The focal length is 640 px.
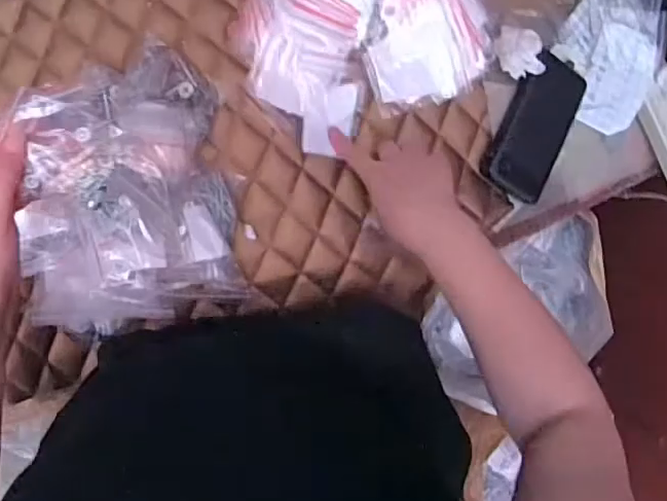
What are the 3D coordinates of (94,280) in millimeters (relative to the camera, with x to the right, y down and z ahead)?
(-214, 29, 541)

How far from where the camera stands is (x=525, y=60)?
635mm

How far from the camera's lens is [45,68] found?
55.8cm

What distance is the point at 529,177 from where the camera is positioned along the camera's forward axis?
0.670 m

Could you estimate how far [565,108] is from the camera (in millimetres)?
653

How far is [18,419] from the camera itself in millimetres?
643

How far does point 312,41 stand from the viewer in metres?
0.599

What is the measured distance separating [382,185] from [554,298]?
53.5 cm

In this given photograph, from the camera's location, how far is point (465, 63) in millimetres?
630

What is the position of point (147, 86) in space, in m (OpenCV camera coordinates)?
(-0.164, -0.148, 0.538)

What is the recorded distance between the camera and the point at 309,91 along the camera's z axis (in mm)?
612

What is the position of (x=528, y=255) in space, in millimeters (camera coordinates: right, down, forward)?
(300, 11, 937)

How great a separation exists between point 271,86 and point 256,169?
0.084m

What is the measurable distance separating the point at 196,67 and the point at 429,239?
0.274 m

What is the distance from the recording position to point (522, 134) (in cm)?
66.0

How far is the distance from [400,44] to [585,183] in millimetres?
278
